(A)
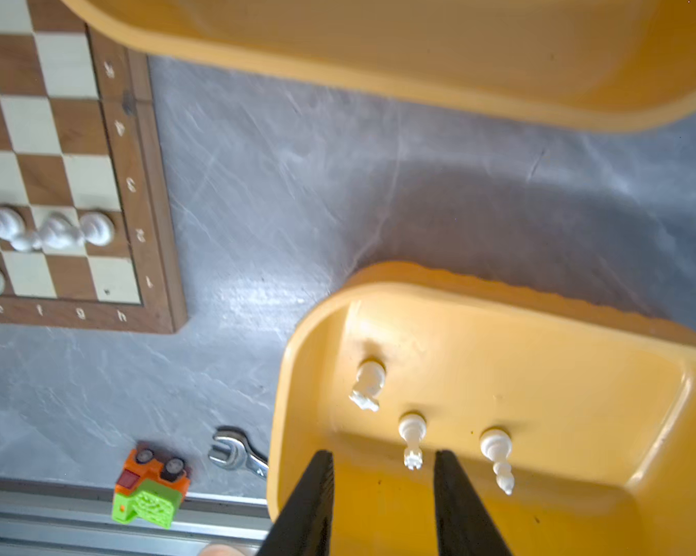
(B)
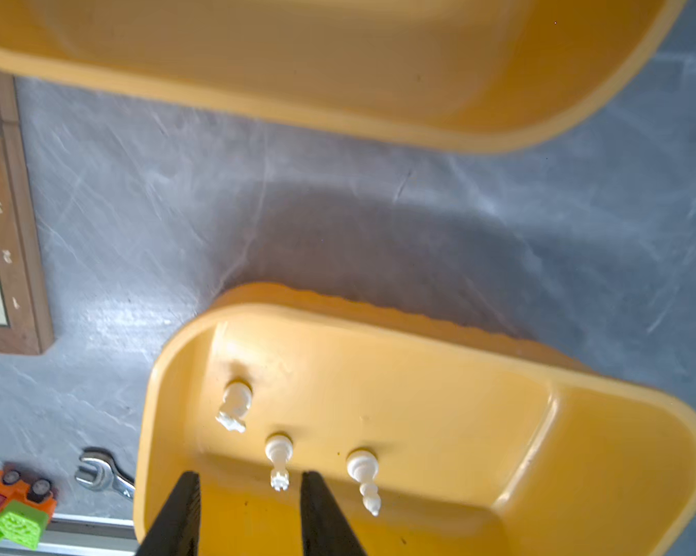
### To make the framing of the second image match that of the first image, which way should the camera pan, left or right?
left

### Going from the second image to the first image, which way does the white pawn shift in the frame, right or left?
right

